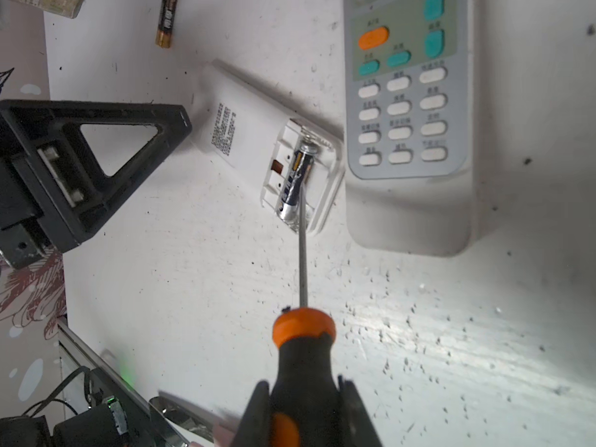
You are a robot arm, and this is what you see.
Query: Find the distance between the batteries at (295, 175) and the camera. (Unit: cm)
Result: About 17.6 centimeters
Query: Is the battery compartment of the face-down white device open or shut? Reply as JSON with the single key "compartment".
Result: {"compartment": "open"}
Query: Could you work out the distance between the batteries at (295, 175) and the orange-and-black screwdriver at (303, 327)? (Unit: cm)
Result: About 9.3 centimeters
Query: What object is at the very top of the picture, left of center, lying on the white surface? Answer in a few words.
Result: A battery
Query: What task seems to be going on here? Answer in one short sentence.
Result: A screwdriver is being used to pry a battery out of a remote control.
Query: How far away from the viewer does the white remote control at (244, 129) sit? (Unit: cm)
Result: About 19.3 centimeters
